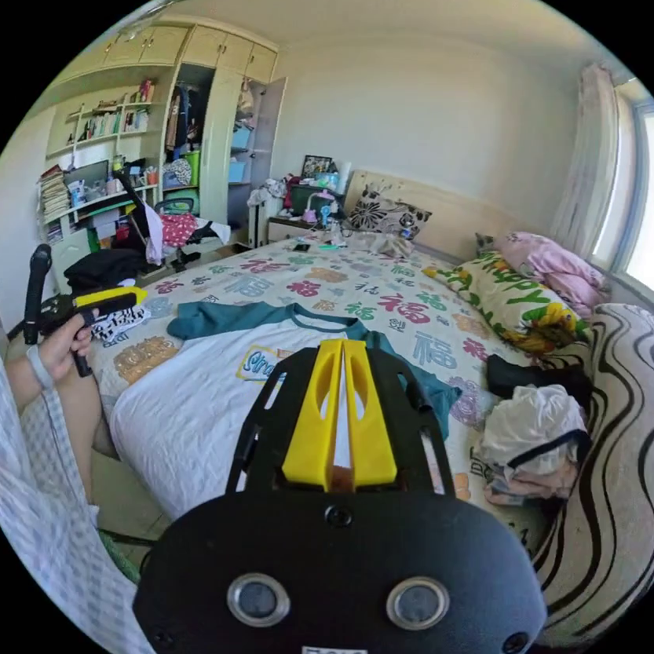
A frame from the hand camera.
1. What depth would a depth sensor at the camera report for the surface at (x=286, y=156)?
2.05 metres.
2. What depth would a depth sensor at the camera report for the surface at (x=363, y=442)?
0.06 metres.
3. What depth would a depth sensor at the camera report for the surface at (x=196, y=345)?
0.47 metres.
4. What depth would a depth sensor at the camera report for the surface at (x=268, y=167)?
2.16 metres.
